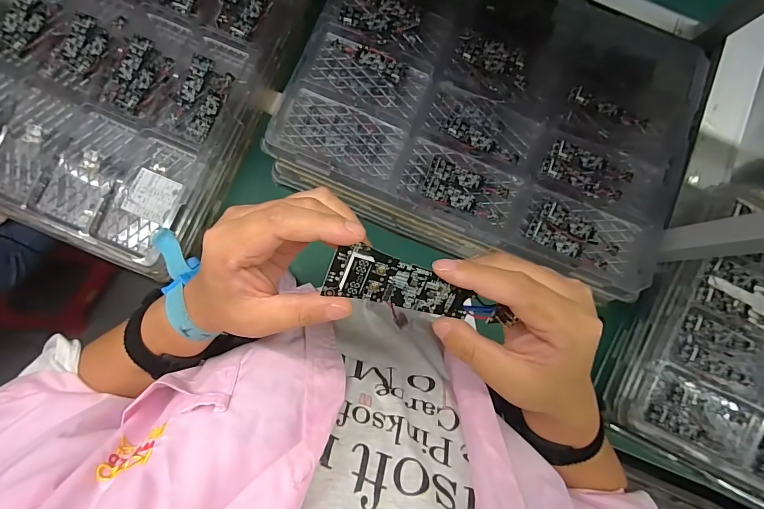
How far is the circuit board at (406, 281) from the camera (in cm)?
19.6
